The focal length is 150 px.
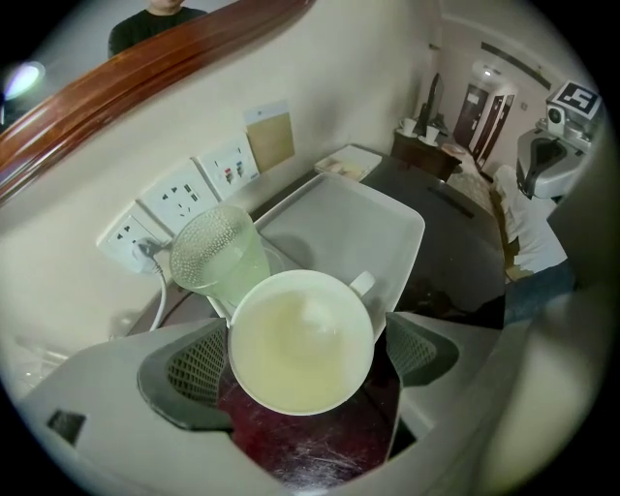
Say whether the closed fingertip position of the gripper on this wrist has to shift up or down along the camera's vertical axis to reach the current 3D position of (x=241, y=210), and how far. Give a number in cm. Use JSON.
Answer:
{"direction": "up", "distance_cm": 8.5}

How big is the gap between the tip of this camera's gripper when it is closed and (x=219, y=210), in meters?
0.130

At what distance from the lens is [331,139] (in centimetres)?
36.6

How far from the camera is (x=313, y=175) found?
344 mm

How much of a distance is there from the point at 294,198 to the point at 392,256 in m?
0.198

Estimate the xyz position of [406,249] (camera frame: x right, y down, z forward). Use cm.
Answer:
(16.0, 0.5, 20.7)

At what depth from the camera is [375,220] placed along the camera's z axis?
0.794 feet

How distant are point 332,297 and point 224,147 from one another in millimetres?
252

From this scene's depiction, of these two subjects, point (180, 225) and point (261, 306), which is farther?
point (180, 225)

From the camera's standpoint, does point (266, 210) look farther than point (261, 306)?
Yes

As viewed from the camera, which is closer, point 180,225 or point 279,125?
point 180,225

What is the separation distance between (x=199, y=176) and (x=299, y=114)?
0.240 metres

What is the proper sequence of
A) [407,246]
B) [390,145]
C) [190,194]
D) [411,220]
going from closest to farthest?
[190,194], [407,246], [411,220], [390,145]

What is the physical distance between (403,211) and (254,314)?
0.284 meters

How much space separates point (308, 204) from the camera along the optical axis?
0.872 feet

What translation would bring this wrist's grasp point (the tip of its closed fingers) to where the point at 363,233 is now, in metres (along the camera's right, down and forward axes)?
(0.085, -0.073, 0.117)

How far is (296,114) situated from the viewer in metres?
0.243

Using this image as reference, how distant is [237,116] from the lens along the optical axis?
0.560ft

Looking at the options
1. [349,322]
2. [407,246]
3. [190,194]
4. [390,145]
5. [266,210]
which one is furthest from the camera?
[390,145]

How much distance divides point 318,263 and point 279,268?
5.3cm

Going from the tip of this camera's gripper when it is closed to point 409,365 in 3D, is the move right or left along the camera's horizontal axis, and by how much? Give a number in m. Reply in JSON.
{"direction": "right", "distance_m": 0.042}

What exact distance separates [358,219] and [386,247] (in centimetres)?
6.7

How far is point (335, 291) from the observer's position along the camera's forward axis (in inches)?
3.26

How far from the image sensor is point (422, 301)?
0.170 meters

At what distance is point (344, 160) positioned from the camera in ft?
1.154

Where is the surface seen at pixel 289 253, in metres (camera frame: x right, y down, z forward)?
(-0.025, 0.011, 0.211)

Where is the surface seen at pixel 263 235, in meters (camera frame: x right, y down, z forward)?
(-0.068, -0.017, 0.230)
